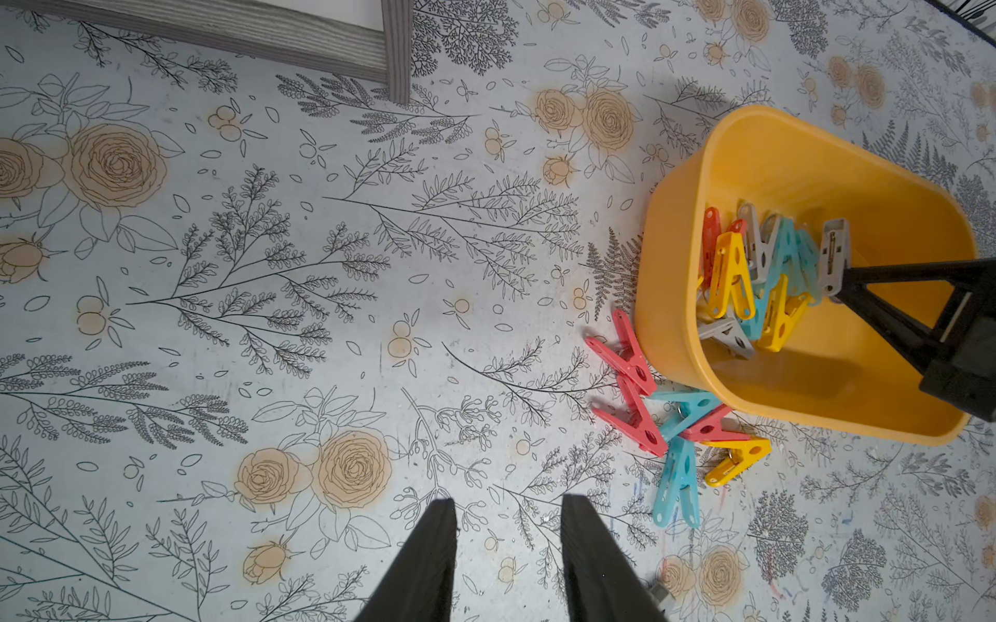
To get farther from the red-pink clothespin at pixel column 638, row 426, which way should the gripper slide sideways in the camera's view, right or left?
(a) left
(b) right
a
A stop to keep the red-pink clothespin at pixel column 638, row 426 from being shoved away by the gripper should go on which side of the red-pink clothespin at pixel column 638, row 426, left or right, in the camera's view?
(a) left
(b) right
b
If the robot kept only the right half of the image, would the yellow clothespin at pixel column 752, row 450 still be visible?
(a) no
(b) yes
b
To find the yellow clothespin at pixel column 752, row 450 in a copy of this photo rotated 180 degrees, should you look on the left or right?
(a) left
(b) right
a
